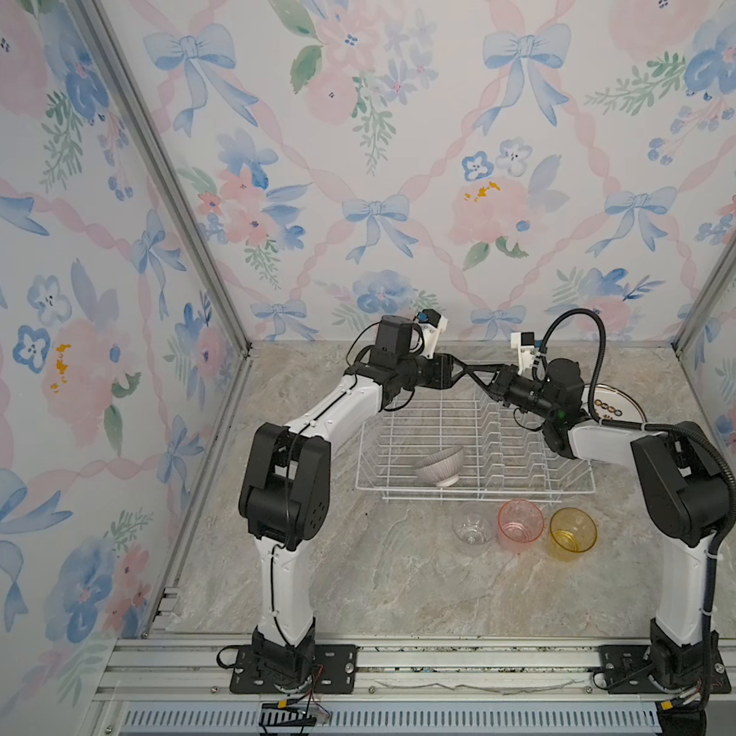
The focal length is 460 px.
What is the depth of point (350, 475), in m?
0.984
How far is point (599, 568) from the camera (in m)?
0.866
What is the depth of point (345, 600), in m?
0.830
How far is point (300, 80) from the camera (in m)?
0.796
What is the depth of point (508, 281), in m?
1.115
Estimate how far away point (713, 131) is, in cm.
85.4
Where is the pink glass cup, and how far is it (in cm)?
(519, 527), 90.6 cm
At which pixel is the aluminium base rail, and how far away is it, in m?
(403, 688), 0.742 m
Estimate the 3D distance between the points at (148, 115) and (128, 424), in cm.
55.5
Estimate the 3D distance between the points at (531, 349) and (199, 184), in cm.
74.3
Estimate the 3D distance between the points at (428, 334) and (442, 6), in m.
0.521
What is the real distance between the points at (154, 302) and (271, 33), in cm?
51.8
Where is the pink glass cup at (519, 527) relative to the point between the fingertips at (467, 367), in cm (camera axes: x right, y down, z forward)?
10.2, 31.6, -0.9
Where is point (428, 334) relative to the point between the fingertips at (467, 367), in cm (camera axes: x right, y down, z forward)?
-7.8, -6.0, -5.3
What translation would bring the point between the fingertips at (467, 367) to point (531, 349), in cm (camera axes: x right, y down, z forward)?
12.0, -3.4, -3.4
